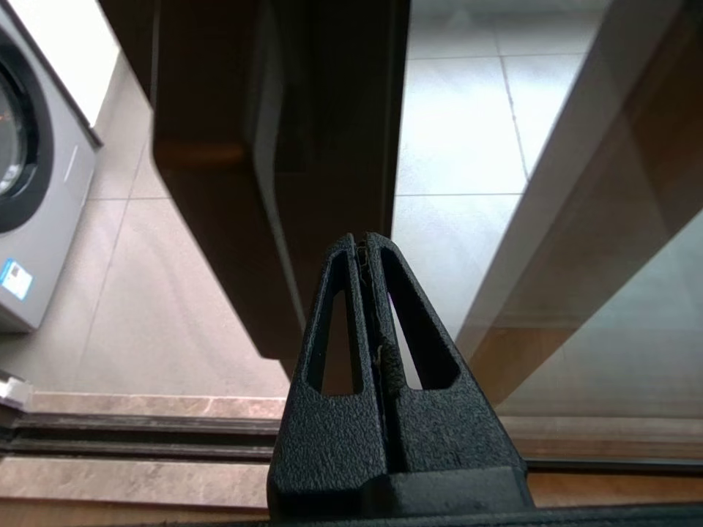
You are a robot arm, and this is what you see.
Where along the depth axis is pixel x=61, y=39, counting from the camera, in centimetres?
Roughly 127.5 centimetres
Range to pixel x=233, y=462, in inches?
Roughly 40.3 inches
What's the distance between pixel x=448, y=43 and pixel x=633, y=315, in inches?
Roughly 39.8 inches
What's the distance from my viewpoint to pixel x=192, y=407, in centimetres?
Roughly 107.6 centimetres
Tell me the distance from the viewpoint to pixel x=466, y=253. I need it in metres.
Roughly 1.260 metres
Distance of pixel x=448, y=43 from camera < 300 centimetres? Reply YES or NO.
YES
